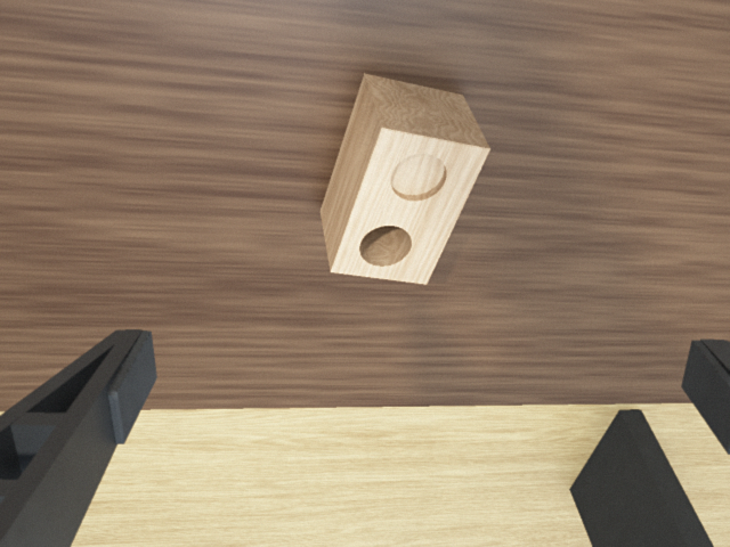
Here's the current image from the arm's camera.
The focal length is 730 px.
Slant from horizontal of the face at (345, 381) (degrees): 0
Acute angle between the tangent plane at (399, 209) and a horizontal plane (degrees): 0
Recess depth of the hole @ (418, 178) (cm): 0.5
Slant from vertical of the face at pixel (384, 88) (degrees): 0
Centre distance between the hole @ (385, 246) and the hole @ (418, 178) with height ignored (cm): 4.0
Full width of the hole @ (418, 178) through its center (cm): 2.5
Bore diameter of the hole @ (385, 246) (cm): 2.5
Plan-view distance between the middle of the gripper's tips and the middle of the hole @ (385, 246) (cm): 12.1
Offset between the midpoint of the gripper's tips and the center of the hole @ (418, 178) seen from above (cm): 9.0
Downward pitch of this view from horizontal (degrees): 47
